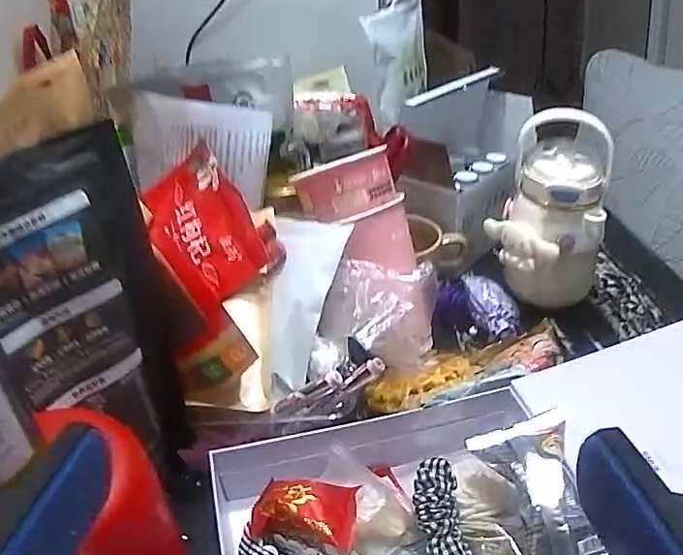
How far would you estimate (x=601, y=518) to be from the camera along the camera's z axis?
99 mm

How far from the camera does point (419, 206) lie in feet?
1.998

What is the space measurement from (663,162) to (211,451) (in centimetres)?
67.5

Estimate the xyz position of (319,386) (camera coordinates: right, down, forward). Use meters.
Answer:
(-0.016, 0.077, 0.413)

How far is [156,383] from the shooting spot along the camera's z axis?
14.55 inches

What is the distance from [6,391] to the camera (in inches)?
8.47

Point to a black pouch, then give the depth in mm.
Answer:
(49, 282), 294 mm

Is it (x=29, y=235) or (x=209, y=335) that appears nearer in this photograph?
(x=29, y=235)

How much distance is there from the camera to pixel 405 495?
1.326ft

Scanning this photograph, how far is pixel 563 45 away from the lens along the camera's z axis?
8.919 ft

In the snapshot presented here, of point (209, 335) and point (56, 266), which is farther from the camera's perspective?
point (209, 335)

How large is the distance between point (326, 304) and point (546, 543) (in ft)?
0.753

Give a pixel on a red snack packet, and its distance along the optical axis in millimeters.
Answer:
(301, 505), 318 millimeters

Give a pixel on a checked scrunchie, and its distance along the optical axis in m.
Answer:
[443, 523], 0.339 m

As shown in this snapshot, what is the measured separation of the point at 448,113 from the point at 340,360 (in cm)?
34.6

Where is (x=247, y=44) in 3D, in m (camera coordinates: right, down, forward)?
(-0.155, -0.384, 0.919)

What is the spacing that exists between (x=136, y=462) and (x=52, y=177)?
0.505ft

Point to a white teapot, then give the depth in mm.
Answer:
[553,224], 524 mm

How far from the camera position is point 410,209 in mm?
622

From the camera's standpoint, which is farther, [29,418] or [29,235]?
[29,235]

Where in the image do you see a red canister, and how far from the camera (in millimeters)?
(128,534), 244 millimeters

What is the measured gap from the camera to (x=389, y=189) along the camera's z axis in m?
0.479
